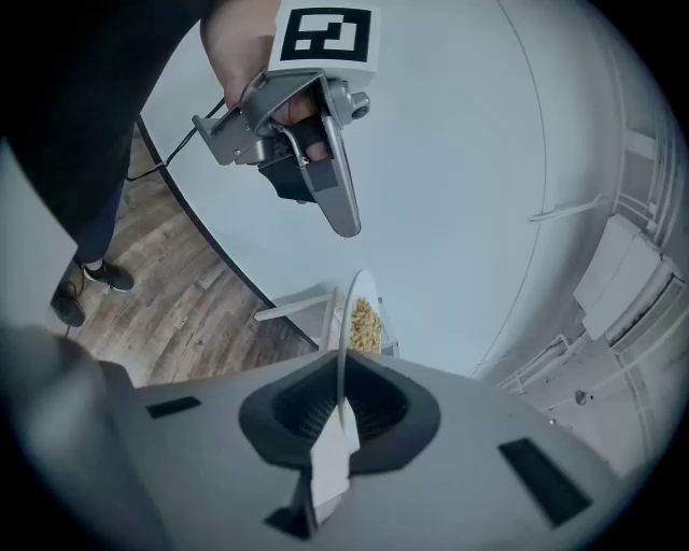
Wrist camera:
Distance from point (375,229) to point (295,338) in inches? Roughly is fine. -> Around 50 inches.
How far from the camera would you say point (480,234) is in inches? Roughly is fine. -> Around 31 inches.
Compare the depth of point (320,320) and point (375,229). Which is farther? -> Point (320,320).
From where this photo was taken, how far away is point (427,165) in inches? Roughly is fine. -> Around 25 inches.
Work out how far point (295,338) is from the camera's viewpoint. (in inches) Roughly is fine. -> Around 59 inches.
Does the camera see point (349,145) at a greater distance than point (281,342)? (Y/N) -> N.
